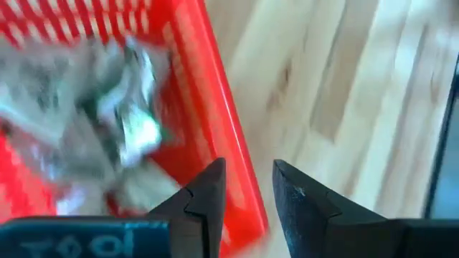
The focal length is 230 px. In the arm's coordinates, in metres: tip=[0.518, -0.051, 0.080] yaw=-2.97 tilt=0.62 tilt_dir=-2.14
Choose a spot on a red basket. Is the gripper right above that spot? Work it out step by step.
Red basket: at (169, 21)
Spot straight below the gripper: (237, 169)
Gap right in the image ≈ -0.032 m
Gap up in the image ≈ 0.089 m
Image right, in the arm's axes = (cos(yaw), sin(yaw)) = (cos(-2.97), sin(-2.97)) = (-0.985, -0.171)
Image up, in the arm's axes = (-sin(yaw), cos(yaw)) = (0.171, -0.985)
Move = gap right · image right + gap up · image up = -0.032 · (-0.985, -0.171) + 0.089 · (0.171, -0.985) = (0.047, -0.082) m
Target = tip + move = (0.518, -0.051) + (0.047, -0.082) = (0.565, -0.133) m
Distance to move = √(0.047² + (-0.082)²) = 0.095 m
Lined up (within 0.02 m)? 0.095 ≥ 0.02, so no
